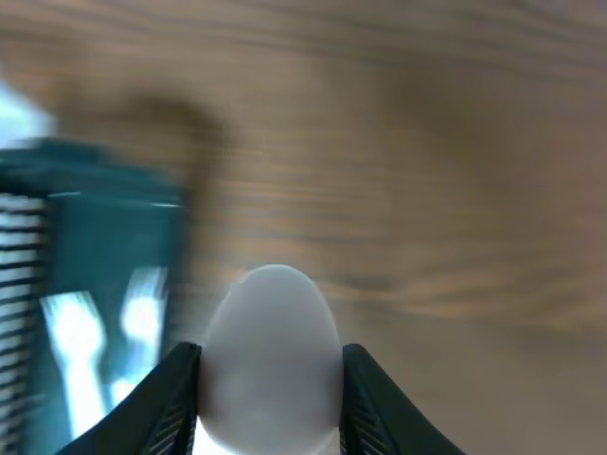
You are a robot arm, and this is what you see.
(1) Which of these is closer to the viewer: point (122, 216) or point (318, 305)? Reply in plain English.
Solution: Between point (122, 216) and point (318, 305), the one more in the foreground is point (318, 305).
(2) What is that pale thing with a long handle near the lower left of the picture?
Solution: It looks like a white fork, though it is blurry.
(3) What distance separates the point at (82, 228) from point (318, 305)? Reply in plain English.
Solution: The distance of the point at (82, 228) from point (318, 305) is about 26.8 centimetres.
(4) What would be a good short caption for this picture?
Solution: Robot gripper above a wooden surface
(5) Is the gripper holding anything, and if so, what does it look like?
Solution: A smooth, rounded greyish-white object
